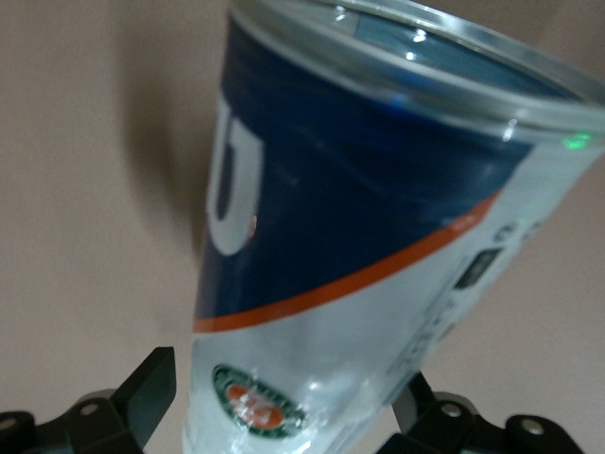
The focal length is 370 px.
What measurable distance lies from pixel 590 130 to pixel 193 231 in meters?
0.14

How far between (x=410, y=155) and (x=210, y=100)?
2.57 inches

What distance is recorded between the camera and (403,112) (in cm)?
9.8

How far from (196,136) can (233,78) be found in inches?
1.07

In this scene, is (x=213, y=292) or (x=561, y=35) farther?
(x=213, y=292)

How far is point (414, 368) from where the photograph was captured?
0.14 metres

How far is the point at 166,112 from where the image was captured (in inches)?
4.76

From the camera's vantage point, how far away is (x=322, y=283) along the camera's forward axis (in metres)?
0.12

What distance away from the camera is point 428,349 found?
0.17 metres

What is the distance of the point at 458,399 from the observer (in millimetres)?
112

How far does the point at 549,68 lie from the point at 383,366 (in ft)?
0.37

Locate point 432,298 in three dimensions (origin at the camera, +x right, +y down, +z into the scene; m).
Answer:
(0.048, 0.025, 0.138)

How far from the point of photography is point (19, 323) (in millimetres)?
204

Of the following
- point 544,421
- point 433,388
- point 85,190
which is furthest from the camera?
point 433,388

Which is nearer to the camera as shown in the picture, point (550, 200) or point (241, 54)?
point (241, 54)

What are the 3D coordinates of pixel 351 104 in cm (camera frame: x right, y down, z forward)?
(1.2, -3.4, 9.7)

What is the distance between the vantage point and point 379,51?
96 mm

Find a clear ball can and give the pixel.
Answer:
(359,236)
